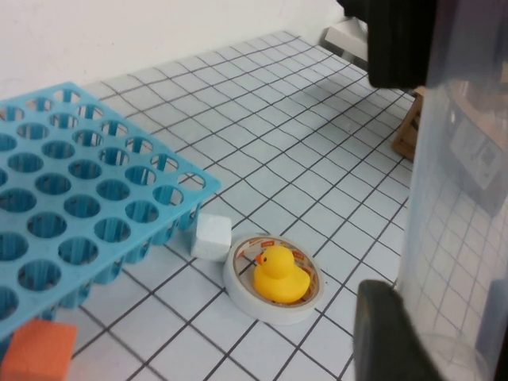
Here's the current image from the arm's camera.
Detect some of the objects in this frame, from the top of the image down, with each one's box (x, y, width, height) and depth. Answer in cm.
- brown cardboard box: [391, 87, 34, 74], 71.7 cm
- white cube: [191, 214, 41, 48], 43.5 cm
- yellow rubber duck: [253, 246, 57, 58], 42.0 cm
- orange block: [0, 320, 77, 61], 29.8 cm

